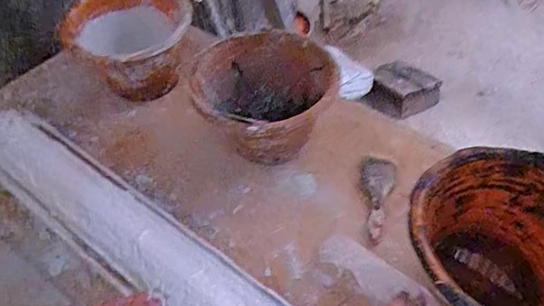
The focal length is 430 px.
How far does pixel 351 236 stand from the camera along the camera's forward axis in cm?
69.2

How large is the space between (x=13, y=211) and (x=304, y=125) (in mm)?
548

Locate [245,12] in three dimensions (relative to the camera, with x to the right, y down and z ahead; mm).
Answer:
(-98, -521, 1601)

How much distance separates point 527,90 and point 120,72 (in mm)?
1732

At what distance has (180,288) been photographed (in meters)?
0.615

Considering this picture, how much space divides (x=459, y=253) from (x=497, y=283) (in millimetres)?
69

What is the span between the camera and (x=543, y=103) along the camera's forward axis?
182.7cm

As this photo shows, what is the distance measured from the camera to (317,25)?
2.278 meters

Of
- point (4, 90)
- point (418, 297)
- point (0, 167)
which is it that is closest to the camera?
point (418, 297)

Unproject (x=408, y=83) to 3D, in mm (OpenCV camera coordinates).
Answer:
(565, -289, 1791)

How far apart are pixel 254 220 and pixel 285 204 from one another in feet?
0.193

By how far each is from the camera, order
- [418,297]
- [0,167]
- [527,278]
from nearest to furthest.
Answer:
[418,297], [527,278], [0,167]

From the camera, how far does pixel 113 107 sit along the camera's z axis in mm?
954

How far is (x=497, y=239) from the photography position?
2.147ft

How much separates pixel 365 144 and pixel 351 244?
0.241m

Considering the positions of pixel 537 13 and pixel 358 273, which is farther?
pixel 537 13

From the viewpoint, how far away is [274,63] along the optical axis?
2.679ft

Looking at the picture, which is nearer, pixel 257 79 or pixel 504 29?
pixel 257 79

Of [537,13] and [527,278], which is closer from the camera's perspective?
[527,278]

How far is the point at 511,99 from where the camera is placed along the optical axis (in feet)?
6.040

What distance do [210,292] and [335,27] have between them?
1.888 metres

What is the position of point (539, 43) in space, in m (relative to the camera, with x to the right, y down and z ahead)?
(1.244, -0.510, 2.018)

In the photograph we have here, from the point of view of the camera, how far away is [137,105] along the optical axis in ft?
3.075
